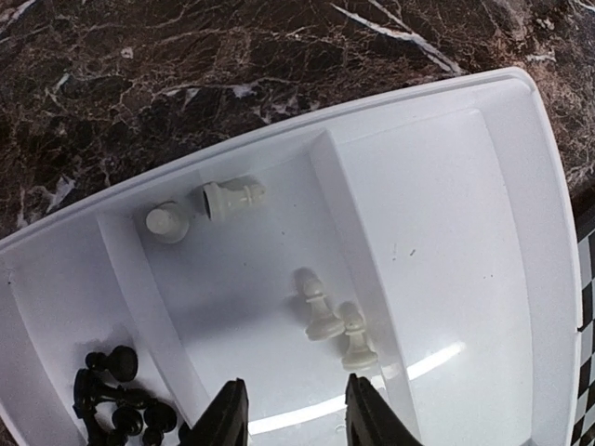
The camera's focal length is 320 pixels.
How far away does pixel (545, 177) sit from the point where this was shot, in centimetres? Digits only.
11.6
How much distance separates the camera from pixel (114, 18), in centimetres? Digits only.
12.1
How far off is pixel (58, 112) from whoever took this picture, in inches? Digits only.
4.7
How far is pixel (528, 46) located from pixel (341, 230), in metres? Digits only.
0.194
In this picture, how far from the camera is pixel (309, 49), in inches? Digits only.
5.3
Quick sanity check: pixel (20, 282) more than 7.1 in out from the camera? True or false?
False
